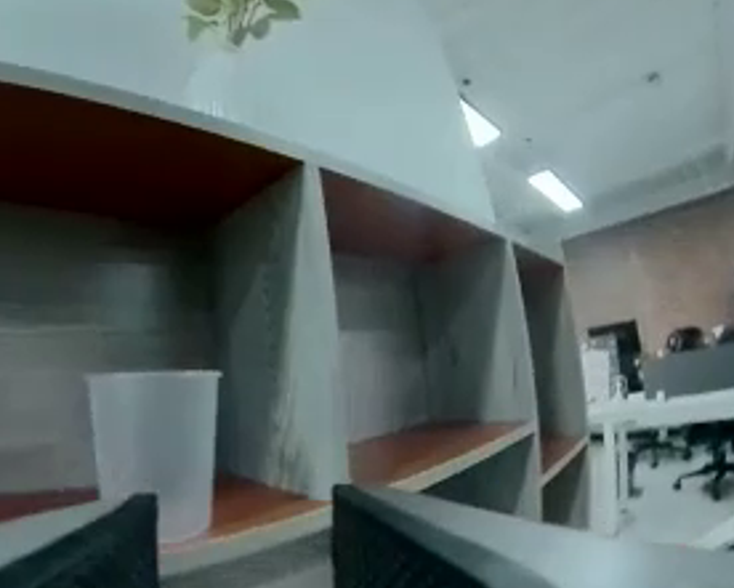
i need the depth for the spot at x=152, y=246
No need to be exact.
I'd say 0.28 m.

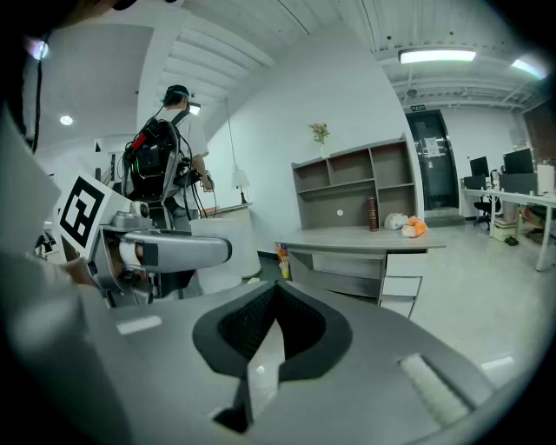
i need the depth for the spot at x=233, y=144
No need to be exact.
I'd say 1.80 m.

